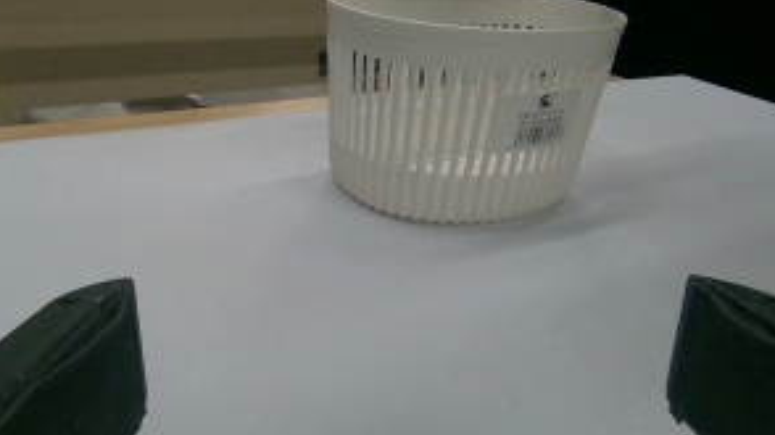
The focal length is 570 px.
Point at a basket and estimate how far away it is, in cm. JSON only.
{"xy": [473, 69], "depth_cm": 25.5}
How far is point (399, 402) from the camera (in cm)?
19.9
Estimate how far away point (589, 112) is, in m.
0.30
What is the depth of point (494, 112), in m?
0.27
